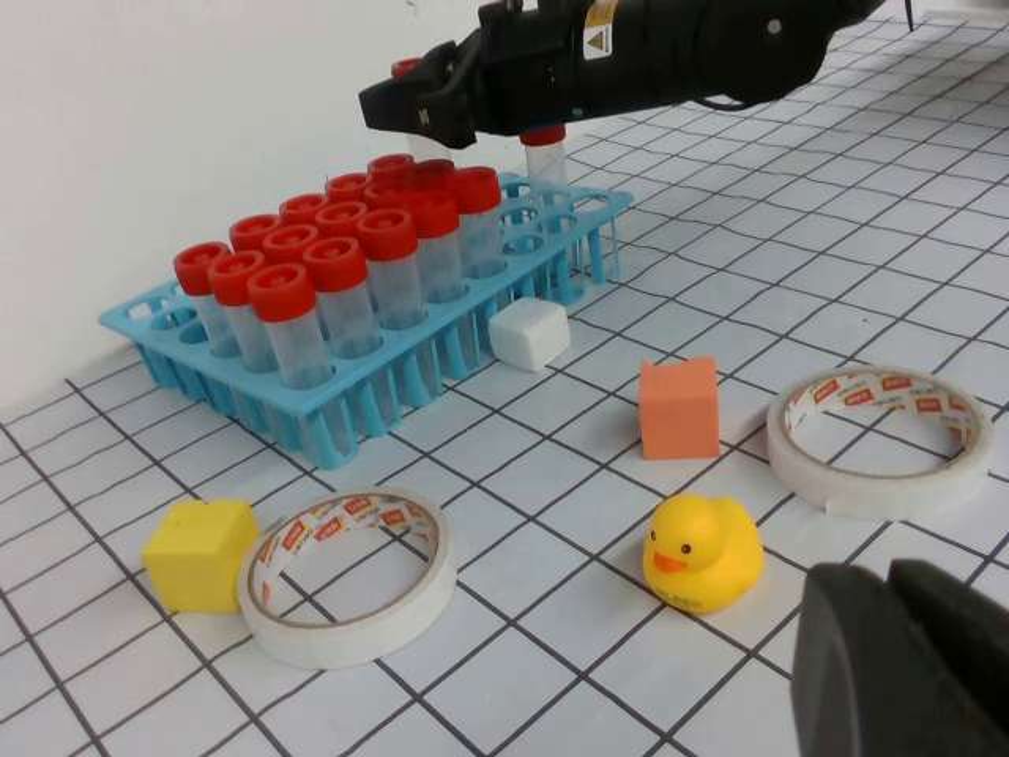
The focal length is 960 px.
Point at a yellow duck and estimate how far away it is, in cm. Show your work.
Location: (703, 551)
Edges: (644, 554), (763, 554)
Apparent size = 763 − 644 = 119 px
Real size ≈ 5.0 cm
Distance from the camera = focal length × real size / apparent size = 960 × 5.0 / 119 = 40.3 cm
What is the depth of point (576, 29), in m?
0.441
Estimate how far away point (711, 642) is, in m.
0.378
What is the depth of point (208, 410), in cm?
58.4
